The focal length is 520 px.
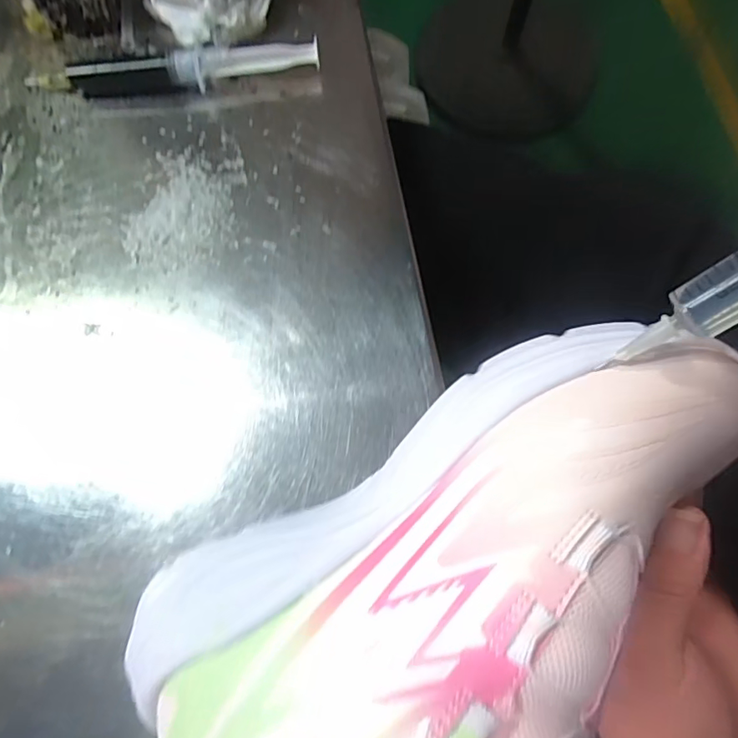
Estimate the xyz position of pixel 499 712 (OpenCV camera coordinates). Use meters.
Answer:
(0.031, 0.081, 0.122)

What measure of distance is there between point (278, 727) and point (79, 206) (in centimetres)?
27.6

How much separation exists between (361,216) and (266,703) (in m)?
0.232

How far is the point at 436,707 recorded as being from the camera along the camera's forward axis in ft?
0.413

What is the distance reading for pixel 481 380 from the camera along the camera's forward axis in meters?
0.179

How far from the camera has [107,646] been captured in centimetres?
23.0

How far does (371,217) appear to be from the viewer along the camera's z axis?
0.290m

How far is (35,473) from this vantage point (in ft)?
0.826

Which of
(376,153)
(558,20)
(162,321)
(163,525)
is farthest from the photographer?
(558,20)

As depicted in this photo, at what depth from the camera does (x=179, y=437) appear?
0.853 feet

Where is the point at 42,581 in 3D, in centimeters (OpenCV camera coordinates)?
(-15.0, 9.7, 23.8)

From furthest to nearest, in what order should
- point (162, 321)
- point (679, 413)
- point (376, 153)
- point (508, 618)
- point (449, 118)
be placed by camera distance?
point (449, 118) → point (376, 153) → point (162, 321) → point (679, 413) → point (508, 618)

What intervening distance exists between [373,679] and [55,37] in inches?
15.28

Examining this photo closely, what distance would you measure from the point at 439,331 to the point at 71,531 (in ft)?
0.954

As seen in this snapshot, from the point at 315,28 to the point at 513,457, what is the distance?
0.308 m

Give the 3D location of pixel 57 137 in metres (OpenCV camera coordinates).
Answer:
(-0.181, -0.134, 0.301)

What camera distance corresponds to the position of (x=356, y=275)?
0.926 feet

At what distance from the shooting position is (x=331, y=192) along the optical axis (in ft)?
0.971

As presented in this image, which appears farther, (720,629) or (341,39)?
(341,39)

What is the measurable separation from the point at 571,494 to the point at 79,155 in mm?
312

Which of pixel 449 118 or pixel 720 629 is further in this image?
pixel 449 118

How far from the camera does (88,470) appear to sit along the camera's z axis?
0.253 m

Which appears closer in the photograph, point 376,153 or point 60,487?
point 60,487
